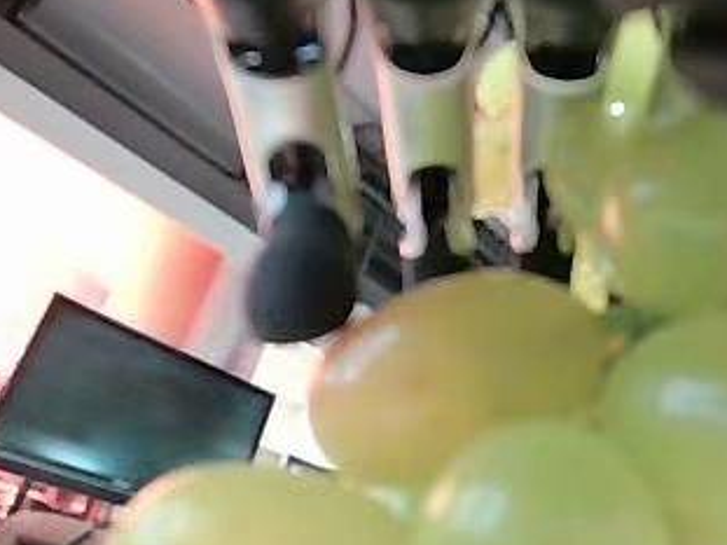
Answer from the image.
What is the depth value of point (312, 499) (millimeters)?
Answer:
77
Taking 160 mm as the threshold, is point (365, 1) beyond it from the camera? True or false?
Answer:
False
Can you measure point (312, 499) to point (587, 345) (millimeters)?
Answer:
40
